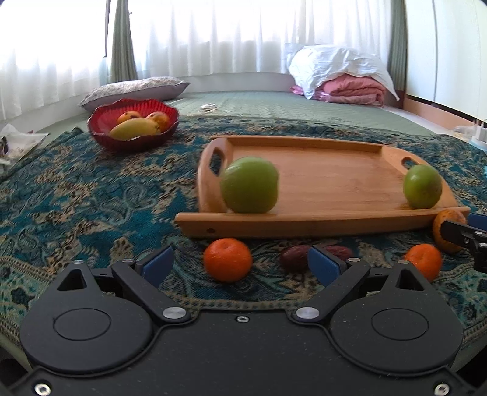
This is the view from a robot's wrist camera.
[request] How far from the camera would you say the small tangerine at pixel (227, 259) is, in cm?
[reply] 15.6 cm
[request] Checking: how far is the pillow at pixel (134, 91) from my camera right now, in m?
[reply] 1.113 m
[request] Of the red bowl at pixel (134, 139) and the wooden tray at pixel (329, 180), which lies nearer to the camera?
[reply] The wooden tray
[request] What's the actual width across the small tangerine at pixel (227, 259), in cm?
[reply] 3.6 cm
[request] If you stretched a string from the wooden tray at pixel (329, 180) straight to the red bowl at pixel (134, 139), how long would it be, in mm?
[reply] 351 mm
